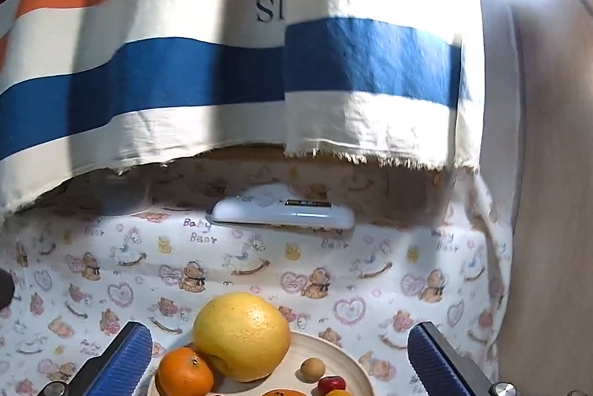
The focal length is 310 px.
Query: Would turning the camera left reduce the error in centring the bear-print cloth at pixel <105, 298>?
[A] yes
[B] no
Result: A
Query: Would panning the wrist camera slightly left bring the bear-print cloth at pixel <105, 298> nearer the image centre?
[A] no
[B] yes
Result: B
